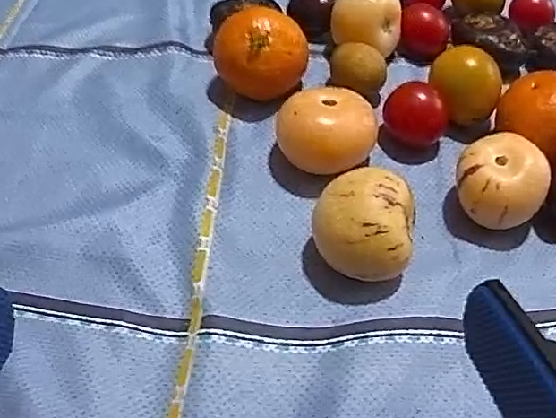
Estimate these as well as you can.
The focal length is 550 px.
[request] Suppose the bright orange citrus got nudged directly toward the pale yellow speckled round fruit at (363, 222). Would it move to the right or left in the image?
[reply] right
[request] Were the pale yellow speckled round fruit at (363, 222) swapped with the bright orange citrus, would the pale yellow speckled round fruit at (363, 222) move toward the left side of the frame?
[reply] yes
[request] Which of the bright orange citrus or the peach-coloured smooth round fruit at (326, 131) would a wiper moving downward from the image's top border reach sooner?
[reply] the bright orange citrus
